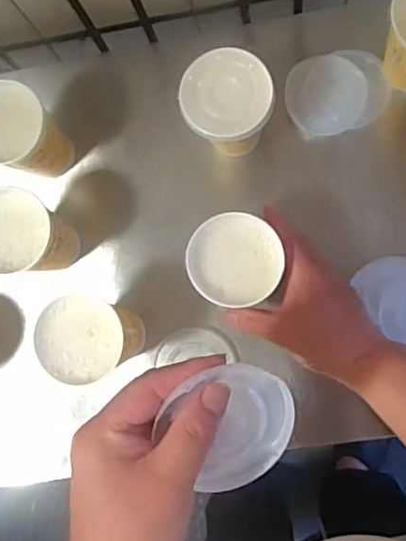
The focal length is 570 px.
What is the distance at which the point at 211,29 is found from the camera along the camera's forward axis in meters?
0.662

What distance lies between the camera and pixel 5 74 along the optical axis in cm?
69.3

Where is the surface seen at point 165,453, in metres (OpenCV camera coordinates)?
(-0.019, 0.093, 0.297)

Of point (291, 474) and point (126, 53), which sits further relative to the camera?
point (291, 474)

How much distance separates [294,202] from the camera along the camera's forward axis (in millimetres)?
563

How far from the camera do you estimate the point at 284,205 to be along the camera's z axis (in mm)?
565

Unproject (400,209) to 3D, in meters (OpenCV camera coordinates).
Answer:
(0.191, -0.059, 0.545)

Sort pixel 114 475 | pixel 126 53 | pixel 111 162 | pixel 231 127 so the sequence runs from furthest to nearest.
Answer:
pixel 126 53 > pixel 111 162 > pixel 231 127 > pixel 114 475

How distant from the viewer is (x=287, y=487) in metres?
1.099

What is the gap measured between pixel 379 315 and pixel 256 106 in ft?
0.712

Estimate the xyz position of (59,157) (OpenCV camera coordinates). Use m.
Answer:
(-0.143, -0.113, 0.573)

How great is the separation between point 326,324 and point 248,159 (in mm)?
209

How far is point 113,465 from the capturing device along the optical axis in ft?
0.950

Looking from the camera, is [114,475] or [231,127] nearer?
[114,475]

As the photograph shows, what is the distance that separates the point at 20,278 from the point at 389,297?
481 mm

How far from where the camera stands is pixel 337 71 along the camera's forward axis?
0.545m

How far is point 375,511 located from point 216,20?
910 millimetres

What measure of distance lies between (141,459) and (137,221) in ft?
1.095

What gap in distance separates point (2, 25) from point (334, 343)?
1.591 feet

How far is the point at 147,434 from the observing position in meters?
0.310

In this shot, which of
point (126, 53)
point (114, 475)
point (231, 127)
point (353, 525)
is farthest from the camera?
point (353, 525)

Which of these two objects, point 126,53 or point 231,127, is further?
point 126,53

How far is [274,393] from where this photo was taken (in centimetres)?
32.9
